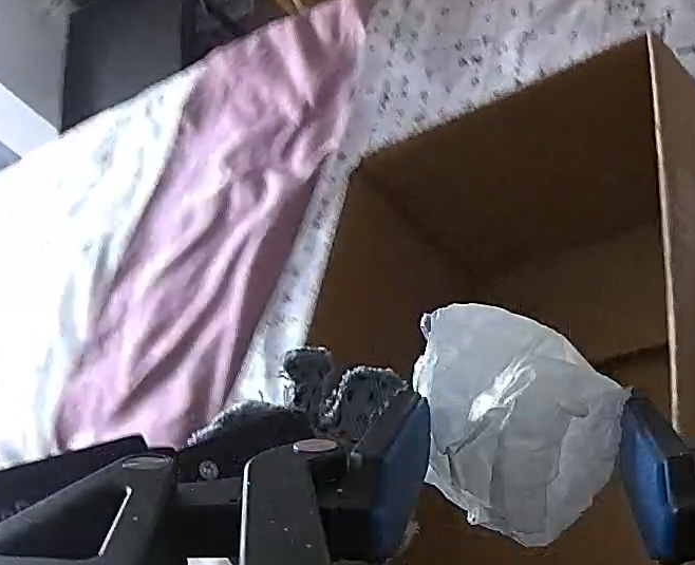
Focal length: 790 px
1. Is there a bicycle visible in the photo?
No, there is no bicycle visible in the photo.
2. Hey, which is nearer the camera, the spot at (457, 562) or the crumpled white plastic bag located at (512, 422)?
The crumpled white plastic bag located at (512, 422).
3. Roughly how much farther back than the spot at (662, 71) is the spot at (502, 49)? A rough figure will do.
Approximately 25 centimeters.
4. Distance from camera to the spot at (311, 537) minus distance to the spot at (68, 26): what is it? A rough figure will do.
Approximately -139 centimeters.
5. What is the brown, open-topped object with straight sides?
It appears to be an open cardboard box.
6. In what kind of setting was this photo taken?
The photo was taken indoors, in a space with pink and patterned white fabric.
